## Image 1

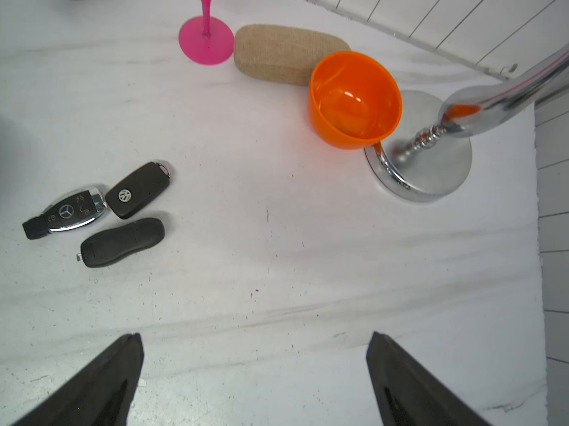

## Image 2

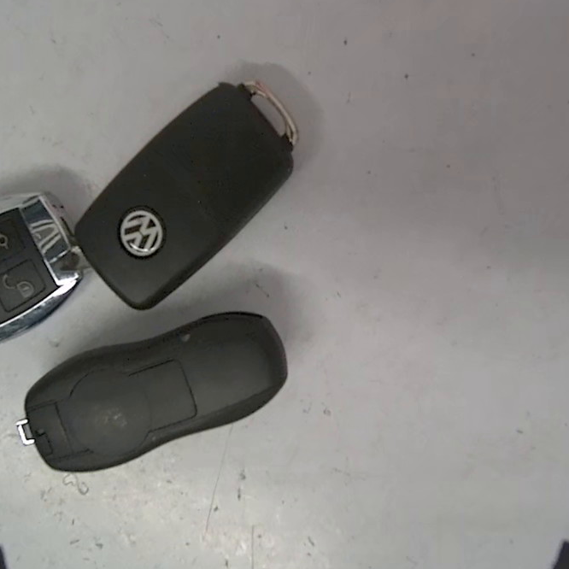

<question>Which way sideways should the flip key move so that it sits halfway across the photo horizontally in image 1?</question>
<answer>right</answer>
